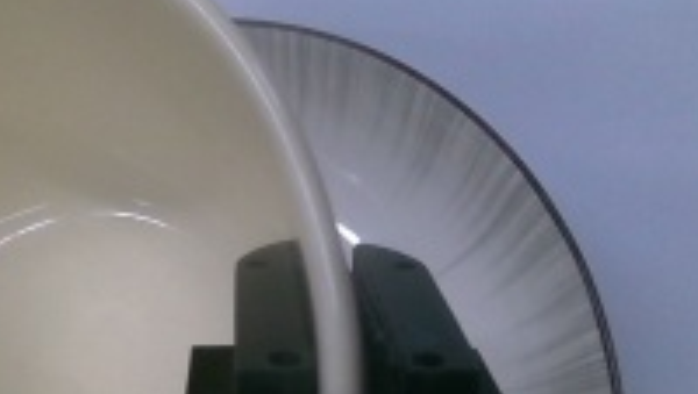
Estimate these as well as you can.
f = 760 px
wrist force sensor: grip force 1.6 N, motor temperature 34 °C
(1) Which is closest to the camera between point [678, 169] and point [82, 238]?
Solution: Point [82, 238]
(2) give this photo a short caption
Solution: gripper pinching the rim of a cream bowl
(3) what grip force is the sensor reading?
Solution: 1.6 N
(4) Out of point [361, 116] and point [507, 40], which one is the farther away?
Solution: Point [507, 40]
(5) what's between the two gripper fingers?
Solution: the rim of the cream dish is between the two fingers.
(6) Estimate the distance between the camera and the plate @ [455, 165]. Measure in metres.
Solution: About 0.161 m
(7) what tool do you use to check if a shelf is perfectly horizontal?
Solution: a spirit level
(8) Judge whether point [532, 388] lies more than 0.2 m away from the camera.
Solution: No
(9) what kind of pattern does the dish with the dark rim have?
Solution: grey streaks radiating outward
